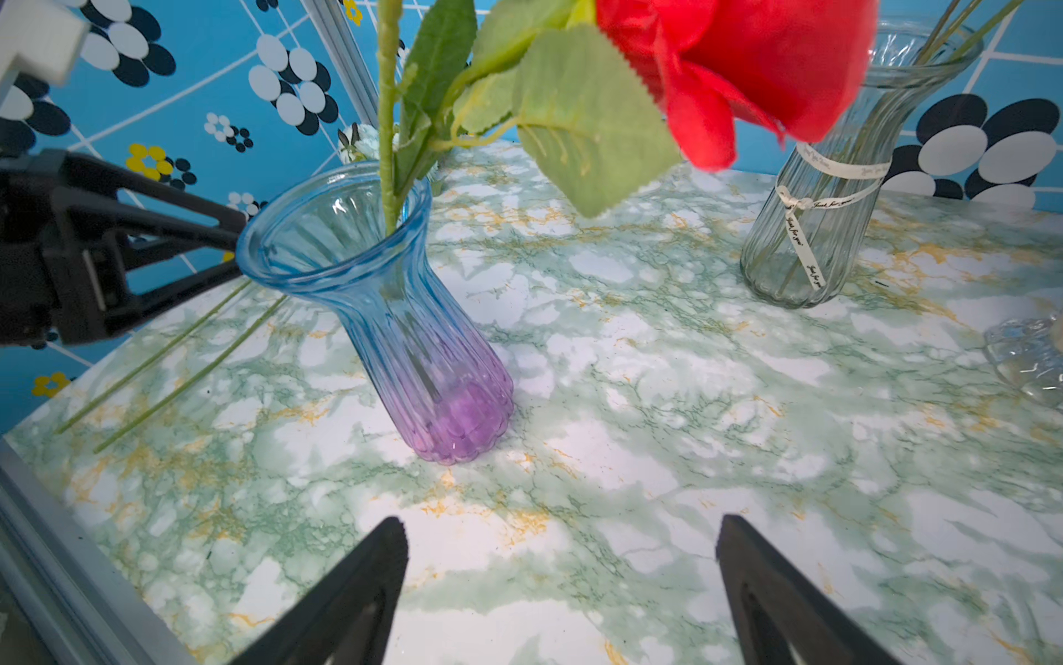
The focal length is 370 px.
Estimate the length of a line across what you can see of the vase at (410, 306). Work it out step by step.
Real size ≈ 22.1 cm
Opposite edges: (296, 186), (511, 412)
Apparent size = √((511 − 296)² + (412 − 186)²) = 312 px
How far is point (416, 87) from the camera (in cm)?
13.1
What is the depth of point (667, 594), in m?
0.263
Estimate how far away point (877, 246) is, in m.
0.443
